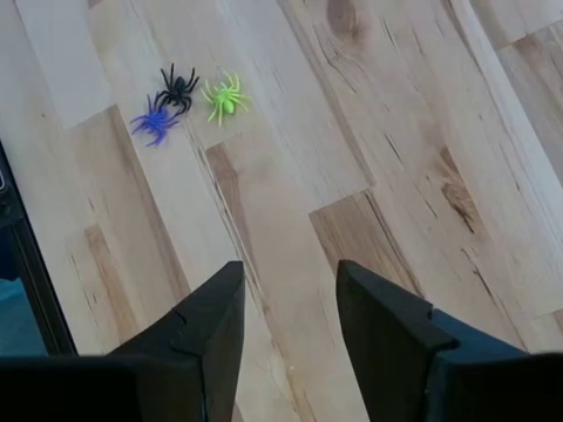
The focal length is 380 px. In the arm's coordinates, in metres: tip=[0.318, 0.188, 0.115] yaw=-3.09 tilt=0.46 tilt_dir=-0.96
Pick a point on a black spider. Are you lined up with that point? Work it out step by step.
Black spider: pixel (180, 87)
Where the gripper would land: (328, 247)
Gap right in the image ~ -0.096 m
Gap up in the image ~ 0.103 m
Image right, in the arm's axes = (cos(yaw), sin(yaw)) = (cos(-3.09), sin(-3.09)) = (-0.999, -0.052)
Image up, in the arm's axes = (-sin(yaw), cos(yaw)) = (0.052, -0.999)
Move = gap right * image right + gap up * image up = -0.096 * (-0.999, -0.052) + 0.103 * (0.052, -0.999) = (0.101, -0.098) m
New position = tip + move = (0.318, 0.188) + (0.101, -0.098) = (0.419, 0.090) m
Length of the move = sqrt(0.101**2 + (-0.098)**2) = 0.141 m
Lined up (within 0.02 m)? 0.141 >= 0.02, so no
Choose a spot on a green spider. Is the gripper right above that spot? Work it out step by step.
Green spider: pixel (224, 95)
Where the gripper would land: (328, 247)
Gap right in the image ~ -0.065 m
Gap up in the image ~ 0.095 m
Image right, in the arm's axes = (cos(yaw), sin(yaw)) = (cos(-3.09), sin(-3.09)) = (-0.999, -0.052)
Image up, in the arm's axes = (-sin(yaw), cos(yaw)) = (0.052, -0.999)
Move = gap right * image right + gap up * image up = -0.065 * (-0.999, -0.052) + 0.095 * (0.052, -0.999) = (0.070, -0.092) m
New position = tip + move = (0.318, 0.188) + (0.070, -0.092) = (0.388, 0.096) m
Length of the move = sqrt(0.070**2 + (-0.092)**2) = 0.116 m
Lined up (within 0.02 m)? 0.116 >= 0.02, so no
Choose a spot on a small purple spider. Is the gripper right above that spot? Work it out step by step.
Small purple spider: pixel (156, 122)
Where the gripper would land: (328, 247)
Gap right in the image ~ -0.112 m
Gap up in the image ~ 0.081 m
Image right, in the arm's axes = (cos(yaw), sin(yaw)) = (cos(-3.09), sin(-3.09)) = (-0.999, -0.052)
Image up, in the arm's axes = (-sin(yaw), cos(yaw)) = (0.052, -0.999)
Move = gap right * image right + gap up * image up = -0.112 * (-0.999, -0.052) + 0.081 * (0.052, -0.999) = (0.116, -0.075) m
New position = tip + move = (0.318, 0.188) + (0.116, -0.075) = (0.434, 0.113) m
Length of the move = sqrt(0.116**2 + (-0.075)**2) = 0.138 m
Lined up (within 0.02 m)? 0.138 >= 0.02, so no
